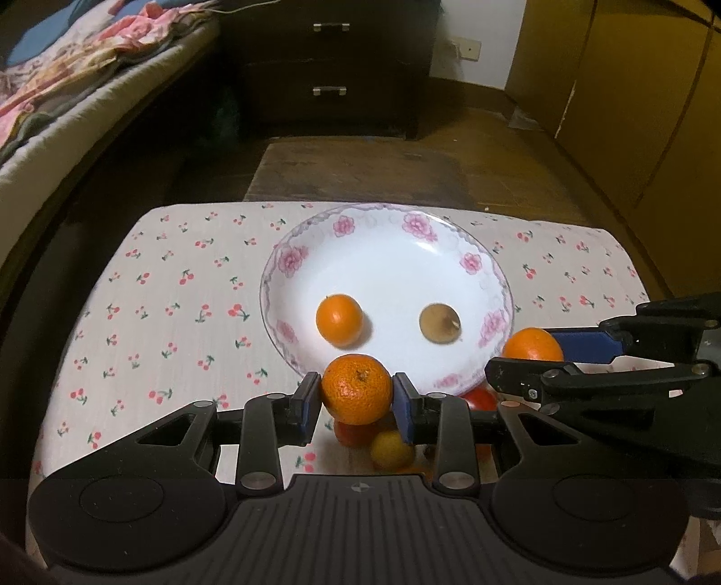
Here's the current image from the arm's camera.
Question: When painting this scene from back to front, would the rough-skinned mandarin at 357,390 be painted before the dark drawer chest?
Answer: no

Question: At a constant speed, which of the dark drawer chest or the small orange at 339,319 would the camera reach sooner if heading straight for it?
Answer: the small orange

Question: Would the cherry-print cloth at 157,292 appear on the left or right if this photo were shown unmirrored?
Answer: left

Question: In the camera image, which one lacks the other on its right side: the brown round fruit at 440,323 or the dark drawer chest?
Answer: the brown round fruit

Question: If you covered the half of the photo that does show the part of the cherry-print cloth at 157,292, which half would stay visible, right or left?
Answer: right

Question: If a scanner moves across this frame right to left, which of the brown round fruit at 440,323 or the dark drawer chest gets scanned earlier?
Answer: the brown round fruit

